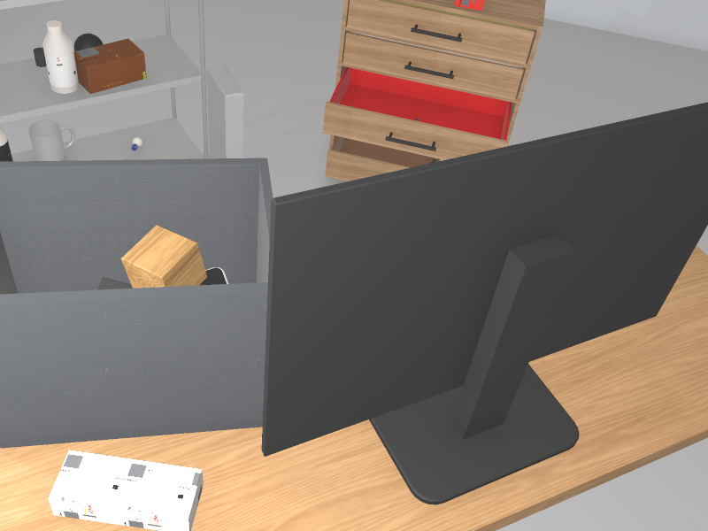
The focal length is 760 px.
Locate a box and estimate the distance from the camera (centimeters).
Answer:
(126,492), 73.7 centimeters

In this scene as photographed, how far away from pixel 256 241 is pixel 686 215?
47.6cm

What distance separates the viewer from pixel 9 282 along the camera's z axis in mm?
864

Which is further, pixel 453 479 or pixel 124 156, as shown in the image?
pixel 124 156

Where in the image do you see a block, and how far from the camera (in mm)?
(164, 261), 765 mm

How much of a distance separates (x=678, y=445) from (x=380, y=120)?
4.491 ft

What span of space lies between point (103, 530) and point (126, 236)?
318 mm

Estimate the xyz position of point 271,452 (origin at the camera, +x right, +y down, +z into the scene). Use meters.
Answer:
(-0.080, 0.180, 0.733)

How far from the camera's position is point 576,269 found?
762mm

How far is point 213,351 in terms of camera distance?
0.743 metres

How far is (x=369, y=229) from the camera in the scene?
0.577 metres

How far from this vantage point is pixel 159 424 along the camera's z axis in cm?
81.1

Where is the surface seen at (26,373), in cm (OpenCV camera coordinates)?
(-31.0, 10.2, 72.0)

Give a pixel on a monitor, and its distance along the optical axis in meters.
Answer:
(473, 292), 0.704 meters

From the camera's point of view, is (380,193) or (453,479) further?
(453,479)

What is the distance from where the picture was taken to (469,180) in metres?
0.591

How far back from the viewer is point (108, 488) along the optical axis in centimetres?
73.8

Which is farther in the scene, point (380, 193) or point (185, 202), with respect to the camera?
point (185, 202)

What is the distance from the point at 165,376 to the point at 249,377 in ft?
0.275

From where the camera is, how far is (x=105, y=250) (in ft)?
2.881
